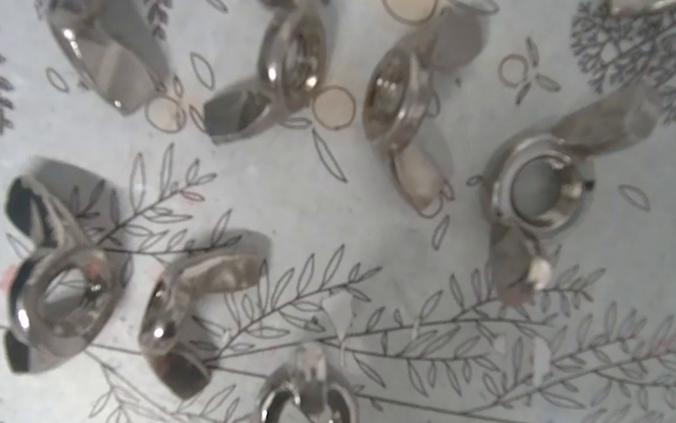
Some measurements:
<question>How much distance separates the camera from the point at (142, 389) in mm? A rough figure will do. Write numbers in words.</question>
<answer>one hundred two millimetres</answer>
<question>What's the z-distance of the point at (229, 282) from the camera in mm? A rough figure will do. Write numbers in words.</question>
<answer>ninety-four millimetres</answer>
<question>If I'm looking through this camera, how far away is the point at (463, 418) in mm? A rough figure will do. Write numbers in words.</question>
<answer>one hundred six millimetres</answer>
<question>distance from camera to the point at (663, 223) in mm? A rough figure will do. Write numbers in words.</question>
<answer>one hundred two millimetres</answer>
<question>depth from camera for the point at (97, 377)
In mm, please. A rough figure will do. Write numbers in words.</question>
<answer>one hundred one millimetres</answer>
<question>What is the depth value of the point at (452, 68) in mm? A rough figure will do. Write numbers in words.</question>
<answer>ninety-two millimetres</answer>
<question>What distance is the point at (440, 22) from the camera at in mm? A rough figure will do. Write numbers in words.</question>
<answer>eighty-eight millimetres</answer>
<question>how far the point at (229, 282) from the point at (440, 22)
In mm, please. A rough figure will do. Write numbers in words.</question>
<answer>sixty millimetres</answer>
